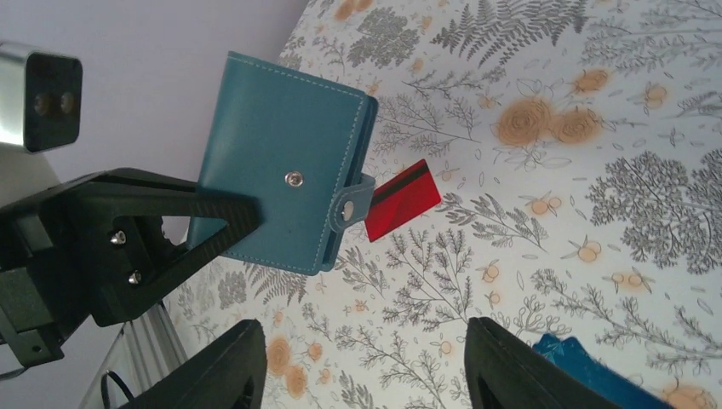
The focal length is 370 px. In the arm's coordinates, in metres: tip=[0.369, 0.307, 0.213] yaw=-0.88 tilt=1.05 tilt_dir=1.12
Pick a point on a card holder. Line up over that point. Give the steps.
Card holder: pixel (292, 128)
Going straight down, the gripper lands at: (558, 368)
Error right in the picture ≈ -0.056 m
Error up in the picture ≈ 0.103 m
Picture right, in the arm's axes = (cos(yaw), sin(yaw)) = (cos(-0.88), sin(-0.88)) = (0.637, -0.771)
Picture up, in the arm's axes = (-sin(yaw), cos(yaw)) = (0.771, 0.637)
Move = error right * picture right + error up * picture up = -0.056 * (0.637, -0.771) + 0.103 * (0.771, 0.637) = (0.044, 0.109) m
Target = tip + move = (0.369, 0.307) + (0.044, 0.109) = (0.413, 0.416) m
Distance to move = sqrt(0.044^2 + 0.109^2) = 0.118 m
Already lined up (within 0.02 m)? 0.118 >= 0.02, so no
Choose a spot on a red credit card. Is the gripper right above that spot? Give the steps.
Red credit card: pixel (407, 195)
Going straight down, the gripper lands at: (558, 368)
Error right in the picture ≈ -0.101 m
Error up in the picture ≈ 0.159 m
Picture right, in the arm's axes = (cos(yaw), sin(yaw)) = (cos(-0.88), sin(-0.88)) = (0.637, -0.771)
Picture up, in the arm's axes = (-sin(yaw), cos(yaw)) = (0.771, 0.637)
Move = error right * picture right + error up * picture up = -0.101 * (0.637, -0.771) + 0.159 * (0.771, 0.637) = (0.058, 0.179) m
Target = tip + move = (0.369, 0.307) + (0.058, 0.179) = (0.427, 0.486) m
Distance to move = sqrt(0.058^2 + 0.179^2) = 0.188 m
Lined up (within 0.02 m)? 0.188 >= 0.02, so no
